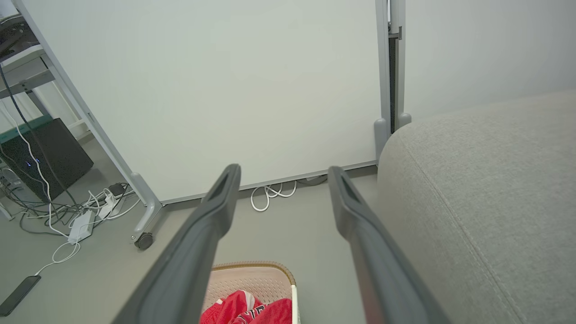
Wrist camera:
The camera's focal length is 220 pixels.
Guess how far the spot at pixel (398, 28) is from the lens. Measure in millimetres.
It's roughly 592 mm from the lens.
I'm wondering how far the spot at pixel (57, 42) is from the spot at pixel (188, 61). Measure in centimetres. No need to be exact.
Roughly 41 cm in a straight line.
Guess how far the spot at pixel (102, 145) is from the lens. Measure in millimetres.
I'd estimate 810 mm.
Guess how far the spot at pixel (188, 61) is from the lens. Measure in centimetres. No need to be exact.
Estimated at 65 cm.
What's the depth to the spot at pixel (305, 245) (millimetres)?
684 mm or so.
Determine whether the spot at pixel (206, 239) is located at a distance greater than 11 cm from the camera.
nope
